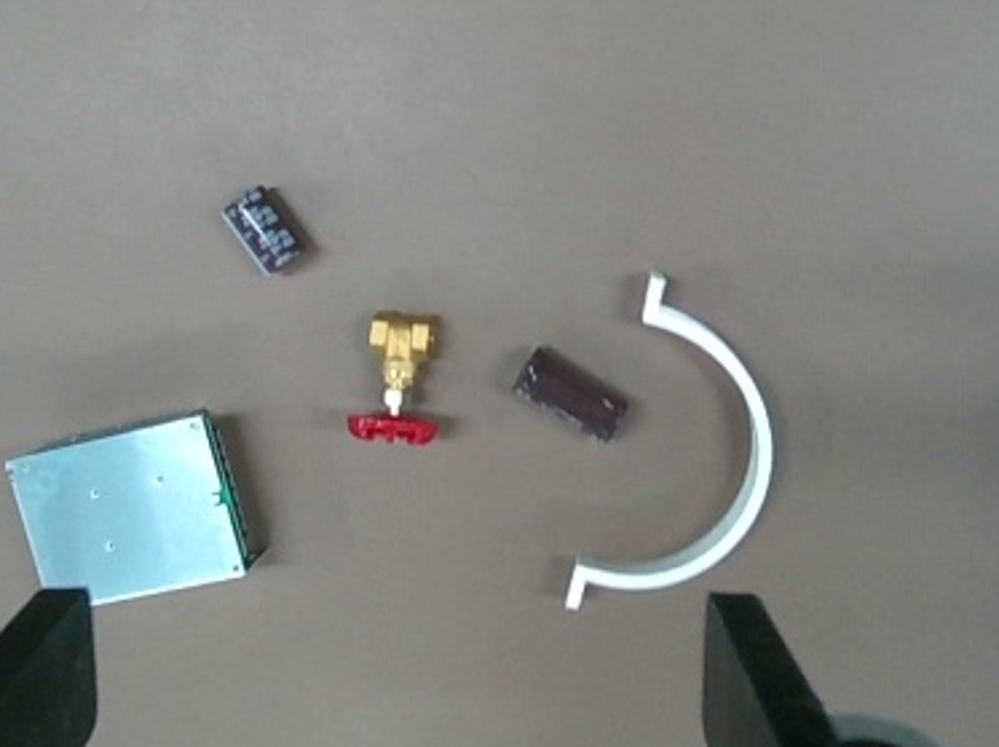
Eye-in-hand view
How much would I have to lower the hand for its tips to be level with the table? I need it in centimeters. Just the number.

45

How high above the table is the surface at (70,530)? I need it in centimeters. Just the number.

4

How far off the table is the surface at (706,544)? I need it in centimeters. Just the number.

2

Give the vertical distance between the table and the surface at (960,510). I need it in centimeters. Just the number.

0

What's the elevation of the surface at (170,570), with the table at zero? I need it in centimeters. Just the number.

4

